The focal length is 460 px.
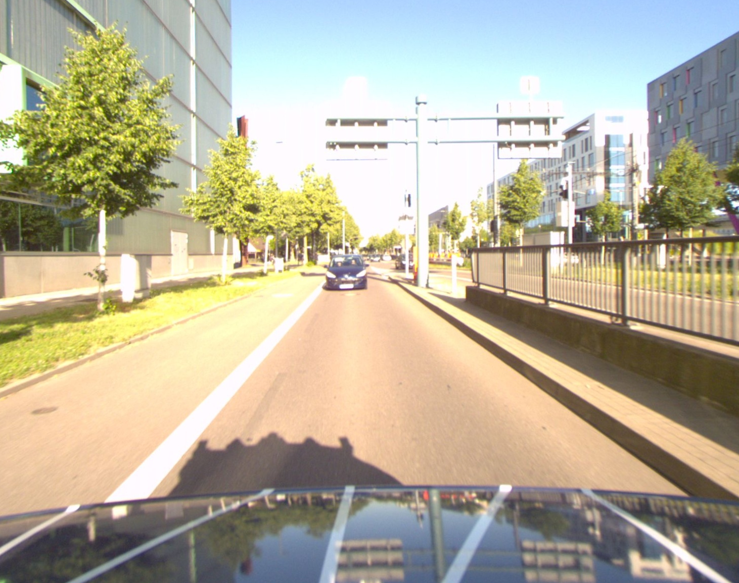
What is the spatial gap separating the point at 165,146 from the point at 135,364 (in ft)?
19.1

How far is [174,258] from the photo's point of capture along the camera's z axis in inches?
1057

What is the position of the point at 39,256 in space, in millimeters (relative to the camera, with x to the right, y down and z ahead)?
(-11313, -1222, 15206)

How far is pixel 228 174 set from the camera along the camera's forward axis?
768 inches

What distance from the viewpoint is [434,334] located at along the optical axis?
9.27 meters

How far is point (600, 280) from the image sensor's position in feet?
19.7

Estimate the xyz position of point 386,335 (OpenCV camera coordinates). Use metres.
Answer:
(0.31, 0.85, 9.19)

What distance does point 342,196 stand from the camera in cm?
4906

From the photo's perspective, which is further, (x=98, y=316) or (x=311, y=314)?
(x=311, y=314)

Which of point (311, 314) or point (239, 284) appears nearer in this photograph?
point (311, 314)

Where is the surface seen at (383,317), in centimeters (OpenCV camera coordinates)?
(32, 62, 1163)

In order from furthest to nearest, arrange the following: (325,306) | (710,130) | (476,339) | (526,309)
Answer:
(710,130) > (325,306) > (526,309) > (476,339)

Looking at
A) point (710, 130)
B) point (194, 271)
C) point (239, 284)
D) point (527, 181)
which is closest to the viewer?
point (239, 284)

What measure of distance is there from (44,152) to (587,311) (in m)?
10.8

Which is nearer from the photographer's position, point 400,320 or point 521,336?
point 521,336

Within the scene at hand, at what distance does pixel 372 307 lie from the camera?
13.8 metres

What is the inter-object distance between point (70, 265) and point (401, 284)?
1321 centimetres

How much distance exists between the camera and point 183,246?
28197mm

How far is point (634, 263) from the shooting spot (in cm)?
538

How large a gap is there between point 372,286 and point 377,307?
7.30 meters

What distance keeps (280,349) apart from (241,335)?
172cm

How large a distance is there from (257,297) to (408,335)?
10.4m

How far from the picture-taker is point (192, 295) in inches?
657
